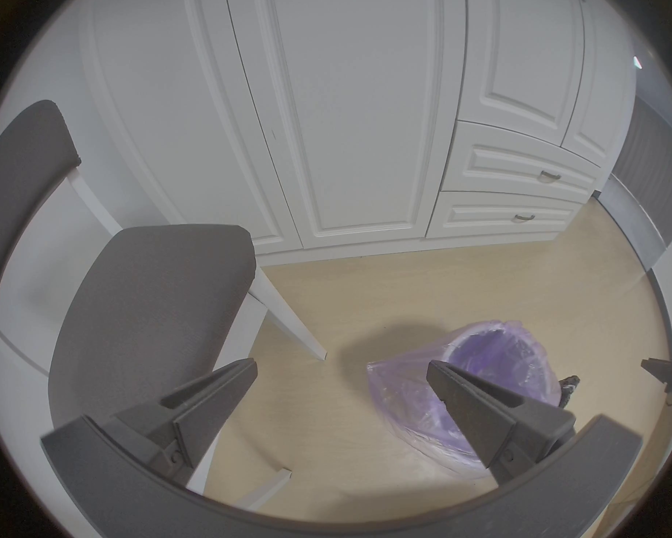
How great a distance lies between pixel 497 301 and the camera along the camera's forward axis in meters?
0.498

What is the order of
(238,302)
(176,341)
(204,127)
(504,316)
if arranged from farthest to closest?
(504,316) → (204,127) → (238,302) → (176,341)

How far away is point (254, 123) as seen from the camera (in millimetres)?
299

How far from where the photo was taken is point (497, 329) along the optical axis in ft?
0.810

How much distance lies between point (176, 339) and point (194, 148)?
43.7 centimetres

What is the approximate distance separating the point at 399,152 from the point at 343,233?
27.9 cm

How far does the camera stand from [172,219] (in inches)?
18.14

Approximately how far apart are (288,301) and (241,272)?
493mm

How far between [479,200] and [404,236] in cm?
26.0

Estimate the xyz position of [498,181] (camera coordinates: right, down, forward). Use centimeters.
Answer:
(45.1, -24.6, 39.0)

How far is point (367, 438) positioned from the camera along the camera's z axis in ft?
1.155

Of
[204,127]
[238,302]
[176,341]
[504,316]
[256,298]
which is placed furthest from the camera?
[504,316]

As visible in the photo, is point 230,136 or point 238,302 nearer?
point 238,302

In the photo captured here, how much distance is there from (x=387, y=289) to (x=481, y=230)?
0.403 metres

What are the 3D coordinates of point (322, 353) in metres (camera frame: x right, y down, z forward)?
(-0.036, 0.216, 0.456)

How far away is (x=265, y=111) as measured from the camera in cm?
28.3

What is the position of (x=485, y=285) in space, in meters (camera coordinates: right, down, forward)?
(0.513, 0.057, 0.538)

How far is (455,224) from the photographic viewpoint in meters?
0.536

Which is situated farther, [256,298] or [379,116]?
[379,116]

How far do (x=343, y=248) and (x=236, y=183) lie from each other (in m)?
0.376

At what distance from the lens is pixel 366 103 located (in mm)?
281

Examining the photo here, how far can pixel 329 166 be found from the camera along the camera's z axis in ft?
1.282

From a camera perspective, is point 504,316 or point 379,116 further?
point 504,316
